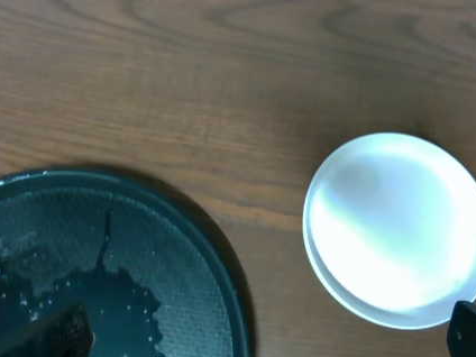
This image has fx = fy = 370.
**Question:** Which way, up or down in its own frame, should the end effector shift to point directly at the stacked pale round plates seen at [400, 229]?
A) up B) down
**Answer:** B) down

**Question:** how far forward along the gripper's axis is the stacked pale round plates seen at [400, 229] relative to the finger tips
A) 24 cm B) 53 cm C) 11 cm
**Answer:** A) 24 cm

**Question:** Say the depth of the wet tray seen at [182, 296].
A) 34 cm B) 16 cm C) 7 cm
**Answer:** A) 34 cm

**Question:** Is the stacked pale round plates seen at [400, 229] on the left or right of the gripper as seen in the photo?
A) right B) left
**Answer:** A) right

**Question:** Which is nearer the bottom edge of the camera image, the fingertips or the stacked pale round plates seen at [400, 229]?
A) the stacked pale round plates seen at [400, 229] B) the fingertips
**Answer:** B) the fingertips

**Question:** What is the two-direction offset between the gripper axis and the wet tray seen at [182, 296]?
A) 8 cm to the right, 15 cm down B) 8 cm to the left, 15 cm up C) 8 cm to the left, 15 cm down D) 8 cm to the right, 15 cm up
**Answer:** C) 8 cm to the left, 15 cm down

